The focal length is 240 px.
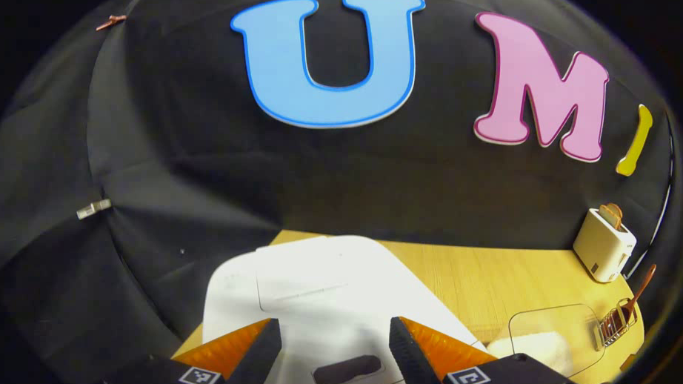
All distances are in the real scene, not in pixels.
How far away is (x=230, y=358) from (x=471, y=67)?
0.493m

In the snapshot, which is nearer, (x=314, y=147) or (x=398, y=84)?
(x=398, y=84)

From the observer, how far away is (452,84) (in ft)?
1.116

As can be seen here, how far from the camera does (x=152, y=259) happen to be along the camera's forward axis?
1.652ft

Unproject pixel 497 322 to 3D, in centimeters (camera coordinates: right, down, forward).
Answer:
(32.5, 28.6, 33.7)

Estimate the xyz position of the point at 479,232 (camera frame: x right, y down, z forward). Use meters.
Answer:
(0.350, 0.105, 0.520)

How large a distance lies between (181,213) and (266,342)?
0.608 meters

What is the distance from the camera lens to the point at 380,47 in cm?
32.3

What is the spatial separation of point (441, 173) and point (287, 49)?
0.396 m

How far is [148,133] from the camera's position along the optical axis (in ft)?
1.488

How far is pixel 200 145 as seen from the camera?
1.569ft

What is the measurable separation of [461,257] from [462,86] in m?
0.480

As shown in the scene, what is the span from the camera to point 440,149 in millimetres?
417

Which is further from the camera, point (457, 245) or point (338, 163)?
point (457, 245)

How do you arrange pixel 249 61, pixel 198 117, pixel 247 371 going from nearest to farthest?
pixel 247 371
pixel 249 61
pixel 198 117

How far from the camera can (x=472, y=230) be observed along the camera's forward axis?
0.520 metres

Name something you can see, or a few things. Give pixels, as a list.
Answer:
- rice tub (547, 337)
- dark oval button (348, 371)
- white rice cooker (321, 300)

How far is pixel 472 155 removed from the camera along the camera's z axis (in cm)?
40.8
